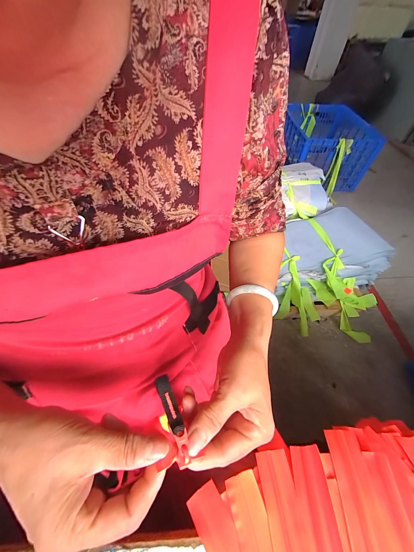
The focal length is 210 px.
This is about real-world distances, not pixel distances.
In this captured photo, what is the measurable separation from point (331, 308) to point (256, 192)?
1119 mm

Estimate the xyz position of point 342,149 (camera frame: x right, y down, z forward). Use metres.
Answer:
(1.002, -0.932, 1.568)

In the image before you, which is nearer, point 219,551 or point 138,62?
point 138,62

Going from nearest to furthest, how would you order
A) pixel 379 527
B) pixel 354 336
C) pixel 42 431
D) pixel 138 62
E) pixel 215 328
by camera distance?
pixel 138 62 < pixel 42 431 < pixel 379 527 < pixel 215 328 < pixel 354 336

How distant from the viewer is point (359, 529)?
0.640 ft

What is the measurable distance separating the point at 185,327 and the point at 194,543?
0.210 m

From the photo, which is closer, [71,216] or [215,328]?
[71,216]

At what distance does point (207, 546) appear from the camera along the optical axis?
0.666 ft

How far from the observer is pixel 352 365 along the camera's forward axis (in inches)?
41.86

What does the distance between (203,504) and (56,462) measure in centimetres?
17.4

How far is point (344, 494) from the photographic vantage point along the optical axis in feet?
0.693

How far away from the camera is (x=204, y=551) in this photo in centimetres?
20.1

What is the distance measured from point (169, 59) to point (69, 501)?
29.6 centimetres

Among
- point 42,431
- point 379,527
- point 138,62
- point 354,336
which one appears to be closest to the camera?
point 138,62

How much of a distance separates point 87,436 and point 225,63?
0.929 feet

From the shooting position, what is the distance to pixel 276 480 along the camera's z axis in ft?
0.746

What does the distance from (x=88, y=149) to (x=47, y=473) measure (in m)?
0.216

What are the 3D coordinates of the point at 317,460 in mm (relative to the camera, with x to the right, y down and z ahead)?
(116, 195, 225)

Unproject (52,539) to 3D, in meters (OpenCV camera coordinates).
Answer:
(-0.093, 0.159, 0.128)

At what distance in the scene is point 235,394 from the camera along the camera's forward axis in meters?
0.181

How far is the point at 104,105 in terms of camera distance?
0.447 ft

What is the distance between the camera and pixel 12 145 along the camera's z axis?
13.4 centimetres
